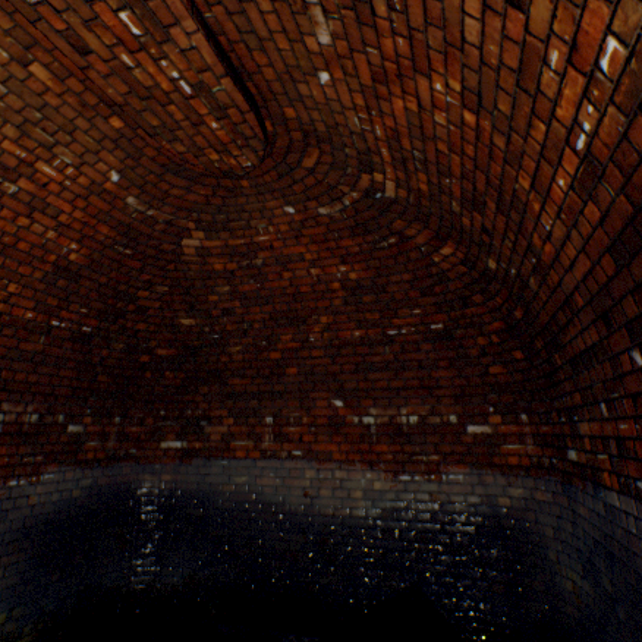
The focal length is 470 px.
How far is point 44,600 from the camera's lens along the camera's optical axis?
14.0ft

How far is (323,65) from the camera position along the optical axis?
103 inches

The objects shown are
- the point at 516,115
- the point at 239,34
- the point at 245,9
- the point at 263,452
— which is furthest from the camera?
the point at 263,452

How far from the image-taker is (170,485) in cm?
550

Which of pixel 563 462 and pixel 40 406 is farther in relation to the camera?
pixel 40 406

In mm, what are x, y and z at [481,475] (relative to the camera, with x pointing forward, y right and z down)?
(4698, 1505, 1472)

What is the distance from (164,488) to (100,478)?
782mm

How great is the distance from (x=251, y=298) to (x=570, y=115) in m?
3.87

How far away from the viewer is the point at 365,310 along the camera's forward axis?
4.95 m

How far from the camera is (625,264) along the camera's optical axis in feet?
6.16

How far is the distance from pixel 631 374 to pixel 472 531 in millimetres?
3053

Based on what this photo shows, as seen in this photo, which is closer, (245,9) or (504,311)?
(245,9)

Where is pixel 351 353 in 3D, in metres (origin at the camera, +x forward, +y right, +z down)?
(5.12, 0.30, 0.35)

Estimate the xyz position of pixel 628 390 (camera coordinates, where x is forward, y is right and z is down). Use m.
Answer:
(2.23, 1.34, 0.30)

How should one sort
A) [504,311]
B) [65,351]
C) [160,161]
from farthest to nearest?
1. [65,351]
2. [504,311]
3. [160,161]

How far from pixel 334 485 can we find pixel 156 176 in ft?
11.7

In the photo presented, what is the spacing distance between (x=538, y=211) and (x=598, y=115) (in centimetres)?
88

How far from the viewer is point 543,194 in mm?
2248

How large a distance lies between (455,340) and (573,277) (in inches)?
94.1

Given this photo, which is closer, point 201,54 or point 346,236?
point 201,54

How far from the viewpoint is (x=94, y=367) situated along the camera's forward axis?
489cm

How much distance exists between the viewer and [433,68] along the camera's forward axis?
2.17 metres

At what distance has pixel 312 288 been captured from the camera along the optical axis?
496cm
